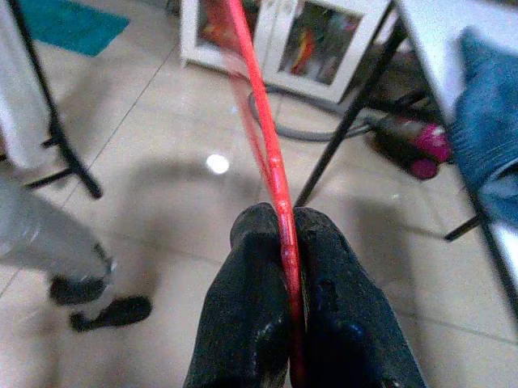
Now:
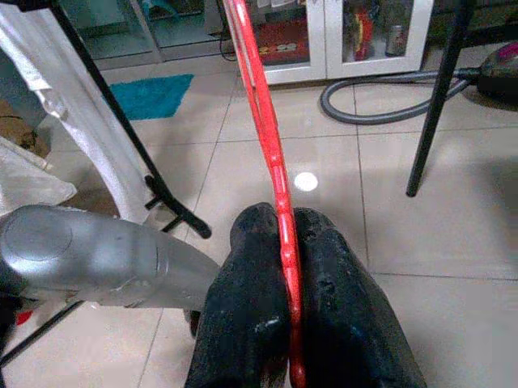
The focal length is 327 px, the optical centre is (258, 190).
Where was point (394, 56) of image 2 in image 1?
[322, 82]
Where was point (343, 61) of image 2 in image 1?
[280, 69]
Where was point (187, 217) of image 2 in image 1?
[79, 171]
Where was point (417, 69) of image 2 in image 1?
[336, 101]
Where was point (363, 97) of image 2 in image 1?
[286, 108]
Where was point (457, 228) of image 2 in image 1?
hidden
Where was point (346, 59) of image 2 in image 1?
[282, 68]
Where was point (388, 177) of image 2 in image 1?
hidden
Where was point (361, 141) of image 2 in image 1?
hidden
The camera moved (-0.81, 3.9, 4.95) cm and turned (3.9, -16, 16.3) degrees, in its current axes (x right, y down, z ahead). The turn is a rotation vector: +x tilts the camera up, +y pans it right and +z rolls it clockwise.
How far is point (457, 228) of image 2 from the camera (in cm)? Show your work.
In image 1: hidden, so can't triangulate
Depth by eye ≈ 84.1 cm
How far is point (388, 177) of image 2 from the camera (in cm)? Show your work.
In image 1: hidden, so can't triangulate
Depth by eye ≈ 97.9 cm
